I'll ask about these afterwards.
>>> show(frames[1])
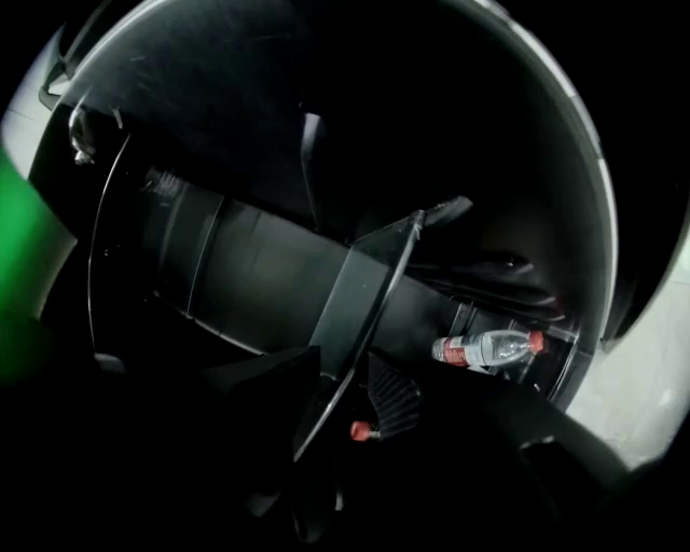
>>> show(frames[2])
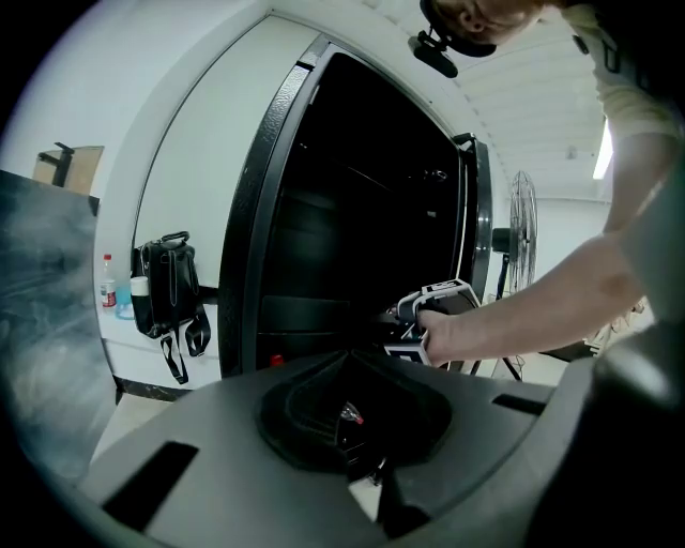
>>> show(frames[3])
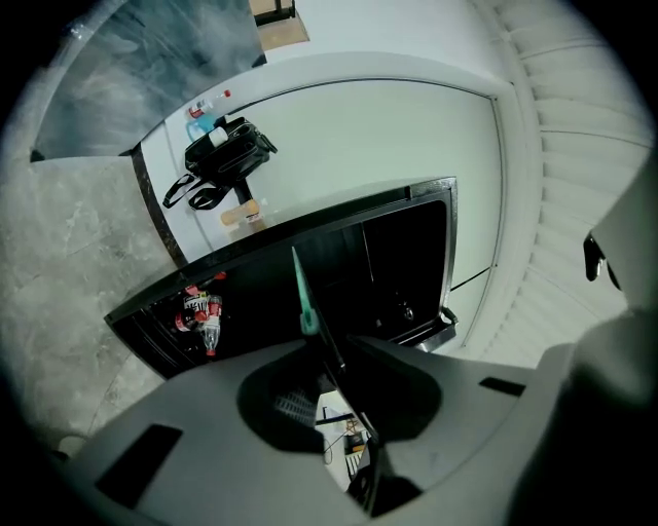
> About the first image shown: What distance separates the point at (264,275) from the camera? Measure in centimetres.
30.8 cm.
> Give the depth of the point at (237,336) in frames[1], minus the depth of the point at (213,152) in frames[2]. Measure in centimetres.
-20.6 cm.
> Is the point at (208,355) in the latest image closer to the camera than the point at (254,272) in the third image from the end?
No.
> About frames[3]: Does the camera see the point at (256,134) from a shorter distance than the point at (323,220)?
No.
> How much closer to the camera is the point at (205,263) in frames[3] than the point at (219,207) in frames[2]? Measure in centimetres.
37.7 cm.
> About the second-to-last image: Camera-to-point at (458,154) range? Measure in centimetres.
27.3 cm.
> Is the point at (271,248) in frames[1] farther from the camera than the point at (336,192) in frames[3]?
No.
